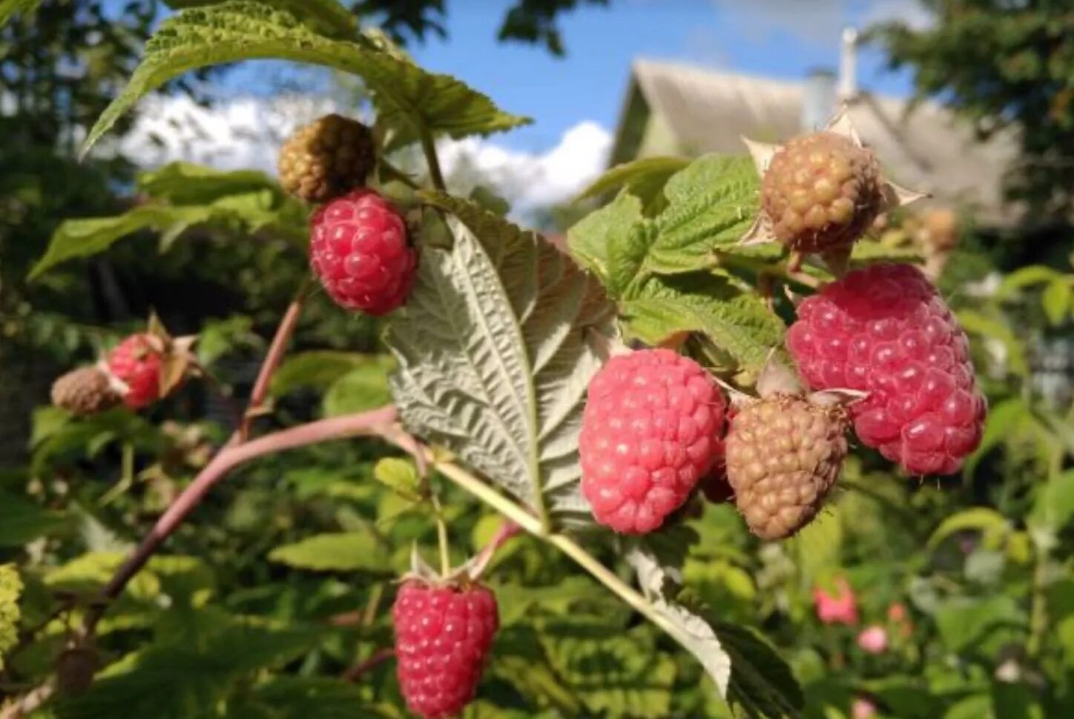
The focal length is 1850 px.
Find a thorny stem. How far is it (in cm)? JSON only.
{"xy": [273, 357], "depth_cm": 29.8}
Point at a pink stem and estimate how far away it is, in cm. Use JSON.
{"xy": [222, 471], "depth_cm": 28.2}
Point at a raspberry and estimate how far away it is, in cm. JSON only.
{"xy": [894, 365], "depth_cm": 22.3}
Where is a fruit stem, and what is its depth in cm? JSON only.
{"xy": [441, 536], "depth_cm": 27.9}
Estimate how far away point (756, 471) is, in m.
0.22
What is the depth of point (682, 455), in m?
0.22
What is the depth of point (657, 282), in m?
0.25
